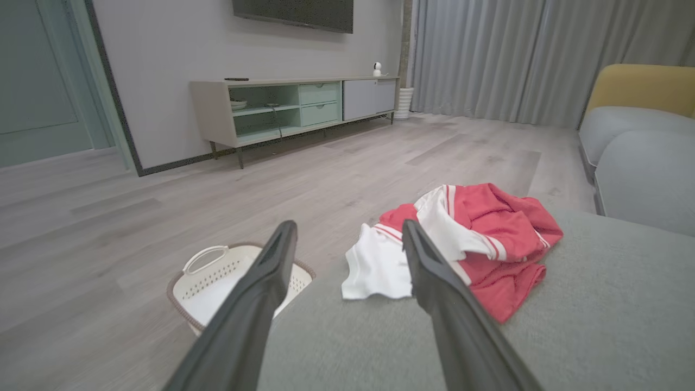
**Question:** What's the depth to pixel column 621, row 227?
a. 121 cm
b. 35 cm
c. 65 cm
**Answer:** b

**Question:** Estimate depth: the long low cabinet at column 293, row 106.
a. 114 cm
b. 185 cm
**Answer:** b

**Question:** Is the camera more than 52 cm away from pixel column 152, row 321?
a. Yes
b. No
**Answer:** a

**Question:** Where along the depth axis is pixel column 263, row 143, counting from the camera?
a. 213 cm
b. 315 cm
**Answer:** a

**Question:** what is distance between the long low cabinet at column 293, row 106 and pixel column 263, row 143
a. 32 cm
b. 65 cm
c. 46 cm
d. 91 cm
**Answer:** c

**Question:** For this image, determine the depth of pixel column 424, row 147.
a. 214 cm
b. 411 cm
c. 111 cm
d. 790 cm
**Answer:** a

**Question:** Distance from camera to pixel column 295, row 129 minus distance to pixel column 140, row 40: what is it?
a. 56 cm
b. 86 cm
**Answer:** a

**Question:** camera to pixel column 271, row 120 distance pls
a. 193 cm
b. 132 cm
c. 282 cm
d. 90 cm
**Answer:** a

